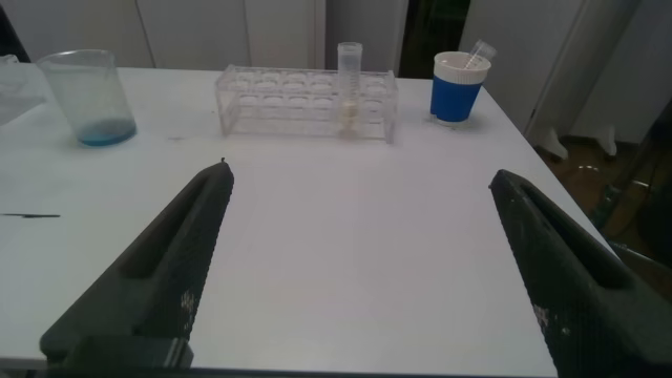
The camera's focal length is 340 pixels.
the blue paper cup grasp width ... 64 mm
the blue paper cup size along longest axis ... 102 mm
